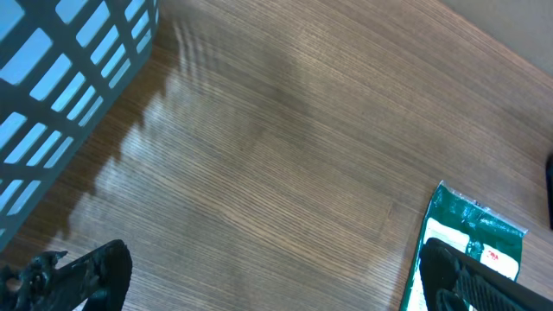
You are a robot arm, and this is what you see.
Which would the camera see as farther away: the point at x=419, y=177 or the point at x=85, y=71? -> the point at x=419, y=177
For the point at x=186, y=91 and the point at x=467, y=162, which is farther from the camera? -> the point at x=467, y=162
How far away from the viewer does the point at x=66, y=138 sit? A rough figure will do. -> ~0.20 m
